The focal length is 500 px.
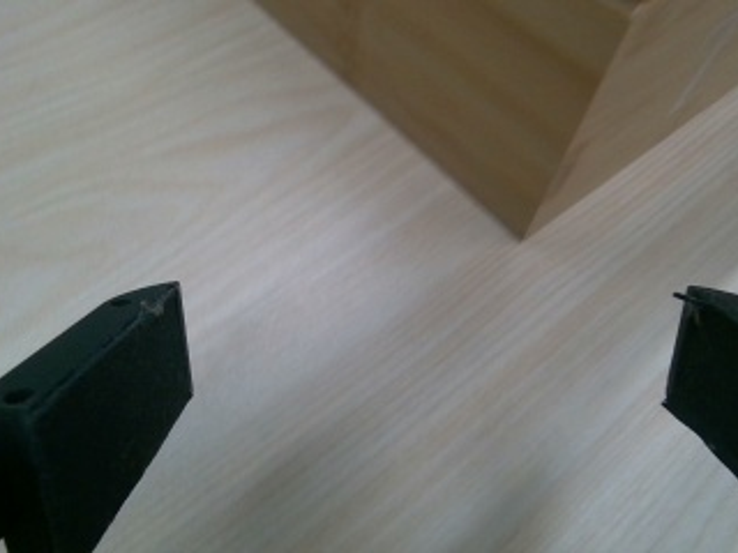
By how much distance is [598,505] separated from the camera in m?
0.116

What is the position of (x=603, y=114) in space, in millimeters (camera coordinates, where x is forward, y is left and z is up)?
(123, -59, 41)

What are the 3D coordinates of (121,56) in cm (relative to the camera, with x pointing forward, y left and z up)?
(19.5, 9.6, 8.5)

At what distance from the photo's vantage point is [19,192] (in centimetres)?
16.0

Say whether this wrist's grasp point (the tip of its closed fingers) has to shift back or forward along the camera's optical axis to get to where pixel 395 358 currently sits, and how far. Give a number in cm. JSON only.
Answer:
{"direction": "forward", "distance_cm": 2.1}

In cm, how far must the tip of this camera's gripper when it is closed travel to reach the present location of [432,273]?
3.6

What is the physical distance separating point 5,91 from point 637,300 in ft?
0.744

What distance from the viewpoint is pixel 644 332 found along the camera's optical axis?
0.139 meters

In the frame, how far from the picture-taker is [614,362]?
0.134m

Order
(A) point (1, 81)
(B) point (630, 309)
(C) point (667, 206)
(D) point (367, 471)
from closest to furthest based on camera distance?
(D) point (367, 471) < (B) point (630, 309) < (C) point (667, 206) < (A) point (1, 81)

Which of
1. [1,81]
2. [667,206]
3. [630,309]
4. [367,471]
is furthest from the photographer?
[1,81]

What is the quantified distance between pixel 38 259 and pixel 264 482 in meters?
0.094

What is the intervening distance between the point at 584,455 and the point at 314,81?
155 mm

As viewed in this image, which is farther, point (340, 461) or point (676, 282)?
point (676, 282)

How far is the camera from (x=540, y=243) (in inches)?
6.07

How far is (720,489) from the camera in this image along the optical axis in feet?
0.386

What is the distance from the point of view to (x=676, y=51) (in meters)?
0.126

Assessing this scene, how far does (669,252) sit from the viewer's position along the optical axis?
0.153 m

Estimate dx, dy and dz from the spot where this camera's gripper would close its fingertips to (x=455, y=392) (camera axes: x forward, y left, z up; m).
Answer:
(0.016, -0.010, -0.023)

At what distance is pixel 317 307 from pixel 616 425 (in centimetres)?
8.5

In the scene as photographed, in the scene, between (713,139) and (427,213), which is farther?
(713,139)

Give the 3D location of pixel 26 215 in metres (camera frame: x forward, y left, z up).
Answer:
(0.155, 0.105, 0.019)

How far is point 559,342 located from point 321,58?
5.45 inches

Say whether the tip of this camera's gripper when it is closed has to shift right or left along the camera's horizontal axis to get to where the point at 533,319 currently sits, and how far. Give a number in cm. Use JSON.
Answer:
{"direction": "right", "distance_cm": 3.4}

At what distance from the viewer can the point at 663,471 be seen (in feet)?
0.393

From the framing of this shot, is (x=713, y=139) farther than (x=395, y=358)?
Yes

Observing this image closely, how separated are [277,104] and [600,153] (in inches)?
4.39
